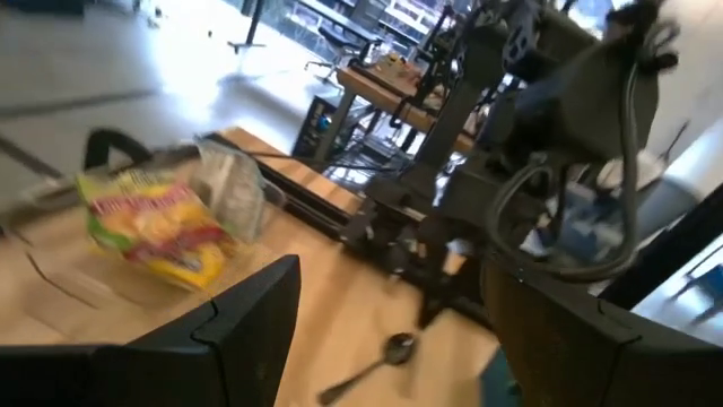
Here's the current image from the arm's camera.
1. Is the packet near (154, 226) leftward or rightward of the gripper?
[A] right
[B] left
[B]
2. How far left or right should I steer the arm to line up with the spoon near (400, 346)?
[A] right 39 millimeters
[B] left 39 millimeters
[A]
3. How far forward until the jaws are level with the packet near (154, 226)?
[A] 248 millimeters
[B] 145 millimeters
[A]
4. Teleop check — nudging the hand 200 millimeters forward, would it still be short of the spoon near (400, 346)?
[A] No
[B] Yes
[B]
